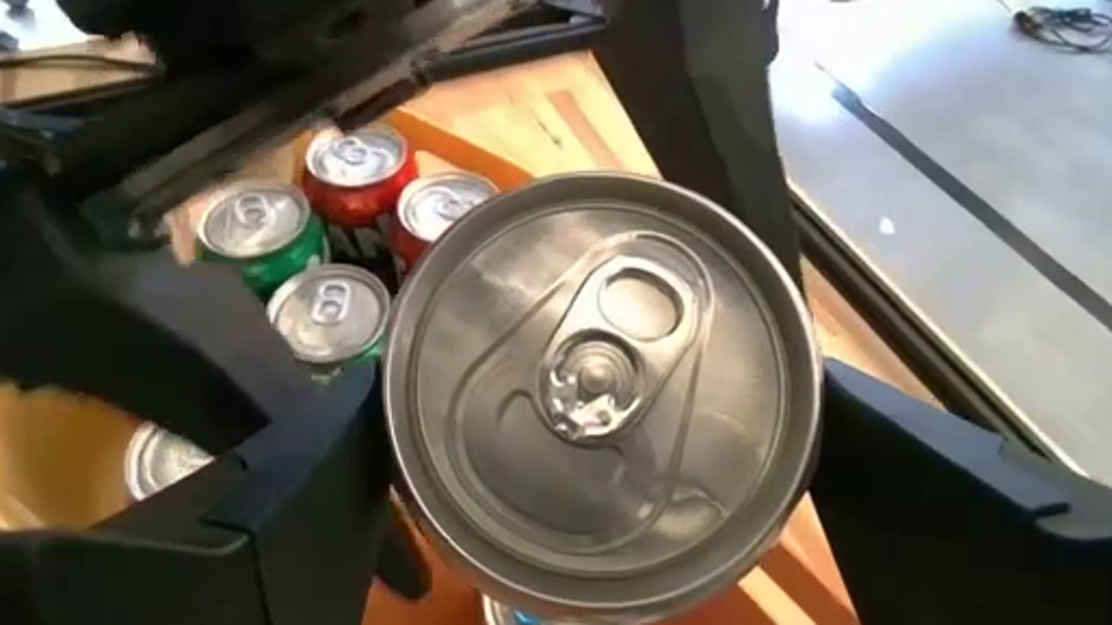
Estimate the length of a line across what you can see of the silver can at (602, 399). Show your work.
True size ≈ 5.6 cm
Edge pixels: (386, 399), (818, 399)
Size in pixels = 818 − 386 = 432 px
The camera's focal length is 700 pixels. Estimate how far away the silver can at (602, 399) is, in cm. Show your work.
Depth = focal length × true size / size in pixels = 700 × 5.6 / 432 = 9.1 cm
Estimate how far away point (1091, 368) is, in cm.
152.3
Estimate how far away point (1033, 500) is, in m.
0.063
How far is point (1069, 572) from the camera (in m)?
0.054
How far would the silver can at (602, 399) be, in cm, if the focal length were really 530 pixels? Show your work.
Depth = focal length × true size / size in pixels = 530 × 5.6 / 432 = 6.9 cm
